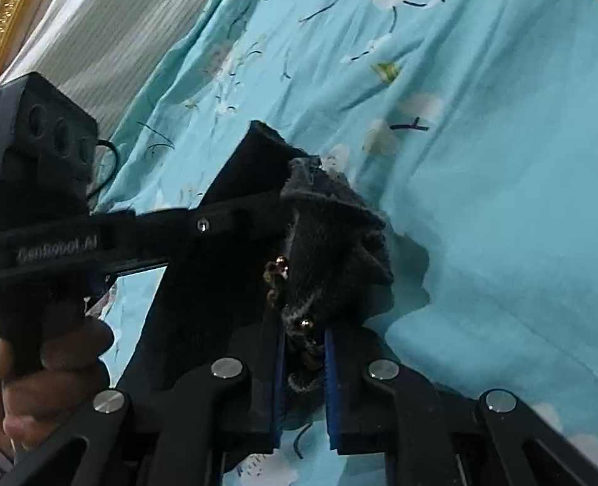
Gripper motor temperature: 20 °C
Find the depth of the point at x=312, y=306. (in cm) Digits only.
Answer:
10.9
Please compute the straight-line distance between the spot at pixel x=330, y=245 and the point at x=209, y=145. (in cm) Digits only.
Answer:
28.5
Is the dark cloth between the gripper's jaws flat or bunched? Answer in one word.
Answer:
Bunched
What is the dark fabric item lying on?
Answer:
It is lying on a light blue sheet with a printed design.
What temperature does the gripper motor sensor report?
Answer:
The gripper motor sensor reports 20 °C.
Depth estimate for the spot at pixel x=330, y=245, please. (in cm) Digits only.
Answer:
11.2
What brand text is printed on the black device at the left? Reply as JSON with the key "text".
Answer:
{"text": "GenRobot.AI"}
